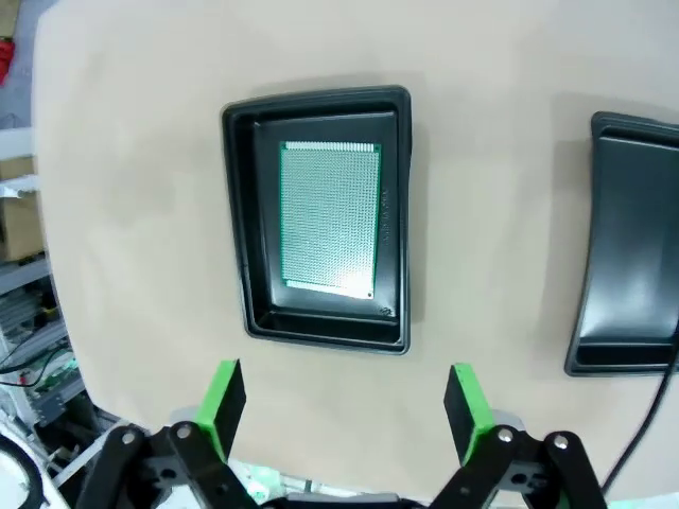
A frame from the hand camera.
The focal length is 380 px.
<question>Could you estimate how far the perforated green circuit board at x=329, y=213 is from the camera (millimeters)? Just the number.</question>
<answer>292</answer>
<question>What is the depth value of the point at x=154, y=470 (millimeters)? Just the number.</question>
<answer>86</answer>
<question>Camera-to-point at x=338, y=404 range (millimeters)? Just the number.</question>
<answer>343</answer>
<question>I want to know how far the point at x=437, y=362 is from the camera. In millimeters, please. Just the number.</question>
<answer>303</answer>
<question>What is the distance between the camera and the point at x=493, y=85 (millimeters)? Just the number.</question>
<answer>231</answer>
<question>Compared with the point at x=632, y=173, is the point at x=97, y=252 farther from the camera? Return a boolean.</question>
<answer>true</answer>
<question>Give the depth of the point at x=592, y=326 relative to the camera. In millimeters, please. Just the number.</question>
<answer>254</answer>
